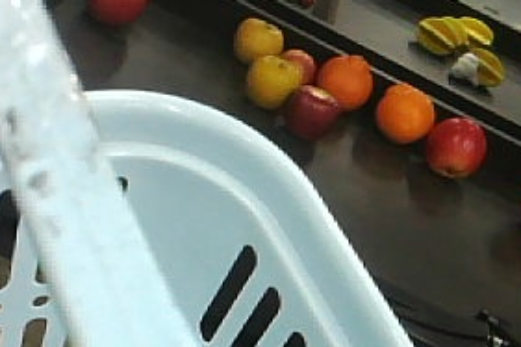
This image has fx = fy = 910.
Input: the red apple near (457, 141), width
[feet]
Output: Roughly 0.3 ft.
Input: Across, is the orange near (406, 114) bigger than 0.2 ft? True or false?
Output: True.
